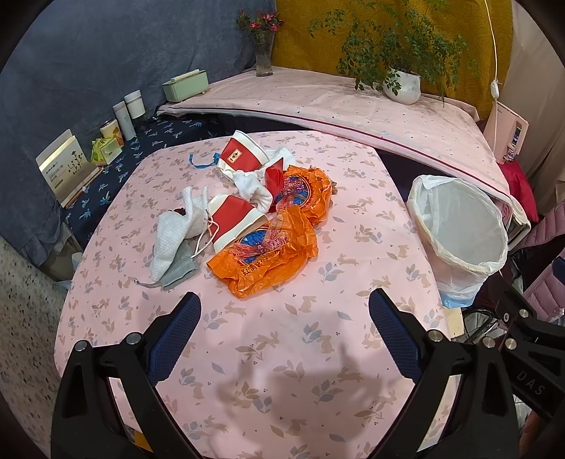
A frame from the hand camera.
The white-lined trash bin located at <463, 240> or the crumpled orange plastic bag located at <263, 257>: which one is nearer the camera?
crumpled orange plastic bag
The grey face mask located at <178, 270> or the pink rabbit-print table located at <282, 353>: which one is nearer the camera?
pink rabbit-print table
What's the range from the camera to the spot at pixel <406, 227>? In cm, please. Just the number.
31.7
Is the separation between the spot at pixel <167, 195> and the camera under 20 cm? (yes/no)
no
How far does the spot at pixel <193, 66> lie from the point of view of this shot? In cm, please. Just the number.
82.8
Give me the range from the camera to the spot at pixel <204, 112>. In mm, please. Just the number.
703
